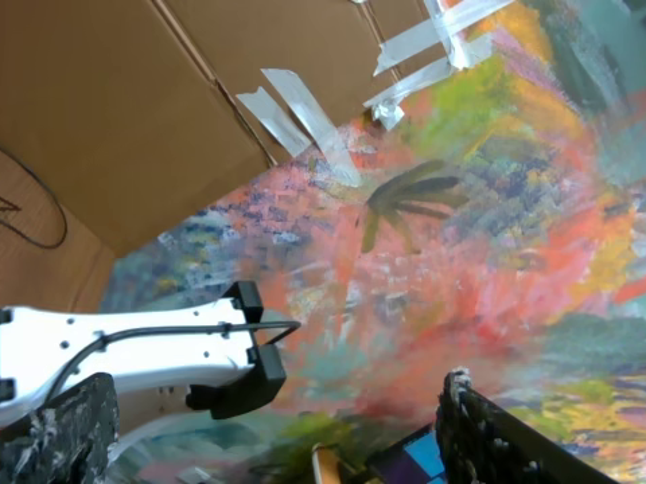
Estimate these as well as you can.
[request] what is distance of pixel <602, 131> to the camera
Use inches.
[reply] The depth is 41.6 inches.
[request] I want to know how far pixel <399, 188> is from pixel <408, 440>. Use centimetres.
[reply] ~86.8 centimetres
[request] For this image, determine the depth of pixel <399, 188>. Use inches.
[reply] About 41.7 inches.
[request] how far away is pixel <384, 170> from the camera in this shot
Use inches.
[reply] The camera is 40.3 inches from pixel <384, 170>.
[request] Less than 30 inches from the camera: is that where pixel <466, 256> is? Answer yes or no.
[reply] no
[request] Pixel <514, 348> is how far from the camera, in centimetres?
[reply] It's 145.5 centimetres away.
